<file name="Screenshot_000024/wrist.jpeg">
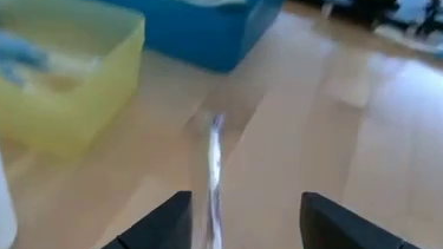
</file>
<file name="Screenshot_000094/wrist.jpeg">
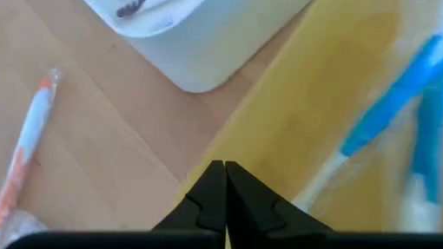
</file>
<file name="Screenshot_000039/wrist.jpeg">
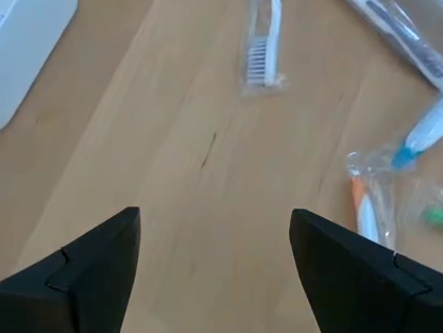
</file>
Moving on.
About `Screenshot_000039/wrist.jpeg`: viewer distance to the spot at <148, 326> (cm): 17.9
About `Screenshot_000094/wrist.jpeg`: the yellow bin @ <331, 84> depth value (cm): 18.2
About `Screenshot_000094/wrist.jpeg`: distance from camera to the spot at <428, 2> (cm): 18.1
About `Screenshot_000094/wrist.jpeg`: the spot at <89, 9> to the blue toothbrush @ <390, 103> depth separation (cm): 7.9
